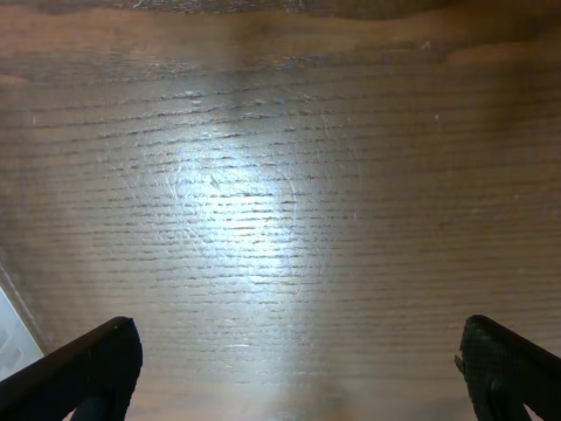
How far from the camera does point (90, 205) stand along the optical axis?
15.4 cm

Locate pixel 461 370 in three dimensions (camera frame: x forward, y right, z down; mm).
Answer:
(195, 95, 84)

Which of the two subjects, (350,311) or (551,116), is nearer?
(551,116)

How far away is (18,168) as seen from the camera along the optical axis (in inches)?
5.78

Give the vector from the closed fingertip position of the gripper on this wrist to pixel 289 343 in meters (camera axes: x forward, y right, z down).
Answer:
(0.096, 0.002, 0.032)

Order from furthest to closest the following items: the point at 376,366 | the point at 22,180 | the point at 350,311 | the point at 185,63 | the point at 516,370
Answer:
the point at 376,366 > the point at 350,311 > the point at 22,180 > the point at 185,63 > the point at 516,370

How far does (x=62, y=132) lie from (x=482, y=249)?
16.7 cm

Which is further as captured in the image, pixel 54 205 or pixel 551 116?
pixel 54 205

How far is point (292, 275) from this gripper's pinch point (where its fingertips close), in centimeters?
7.2

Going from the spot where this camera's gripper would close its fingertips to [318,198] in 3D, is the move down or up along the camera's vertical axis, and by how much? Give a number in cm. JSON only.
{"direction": "up", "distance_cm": 3.9}

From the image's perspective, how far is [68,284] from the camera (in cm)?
17.9

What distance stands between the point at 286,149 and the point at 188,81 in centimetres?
3.9

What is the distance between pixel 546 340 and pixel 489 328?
134 mm

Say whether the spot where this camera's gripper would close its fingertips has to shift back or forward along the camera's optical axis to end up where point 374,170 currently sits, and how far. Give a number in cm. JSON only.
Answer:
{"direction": "forward", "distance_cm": 4.2}

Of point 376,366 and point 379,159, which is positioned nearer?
point 379,159

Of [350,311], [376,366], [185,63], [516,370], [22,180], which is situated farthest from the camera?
[376,366]

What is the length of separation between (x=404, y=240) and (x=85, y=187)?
12.8 cm

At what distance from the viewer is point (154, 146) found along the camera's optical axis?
0.14 meters

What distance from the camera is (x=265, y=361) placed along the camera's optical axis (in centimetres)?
20.0

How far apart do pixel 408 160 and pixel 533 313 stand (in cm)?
10.4

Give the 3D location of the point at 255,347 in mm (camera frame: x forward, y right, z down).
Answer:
(195, -13, 70)

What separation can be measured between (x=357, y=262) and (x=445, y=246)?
3.7 cm

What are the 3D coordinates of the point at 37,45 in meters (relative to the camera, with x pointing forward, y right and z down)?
(0.121, -0.077, -0.052)

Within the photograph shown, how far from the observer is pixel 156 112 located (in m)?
0.13

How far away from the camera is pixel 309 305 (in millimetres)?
176

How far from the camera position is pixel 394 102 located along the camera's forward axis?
0.404ft

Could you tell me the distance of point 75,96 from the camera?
130mm
